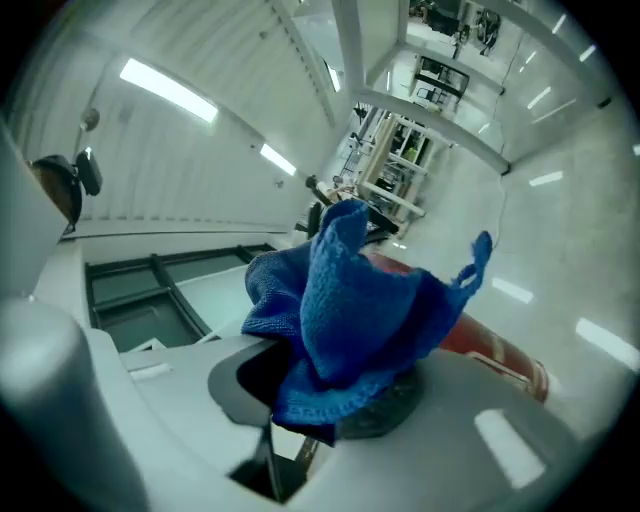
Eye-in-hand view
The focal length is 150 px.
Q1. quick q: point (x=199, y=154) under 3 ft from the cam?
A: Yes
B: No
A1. B: No

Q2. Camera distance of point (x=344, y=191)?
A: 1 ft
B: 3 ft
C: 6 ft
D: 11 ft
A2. C: 6 ft

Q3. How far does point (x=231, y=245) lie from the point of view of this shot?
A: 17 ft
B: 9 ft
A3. B: 9 ft

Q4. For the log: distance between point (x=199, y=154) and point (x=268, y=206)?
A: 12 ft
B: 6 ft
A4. B: 6 ft

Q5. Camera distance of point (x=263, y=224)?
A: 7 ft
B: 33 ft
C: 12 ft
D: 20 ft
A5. C: 12 ft

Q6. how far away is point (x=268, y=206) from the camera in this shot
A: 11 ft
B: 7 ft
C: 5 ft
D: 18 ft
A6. A: 11 ft

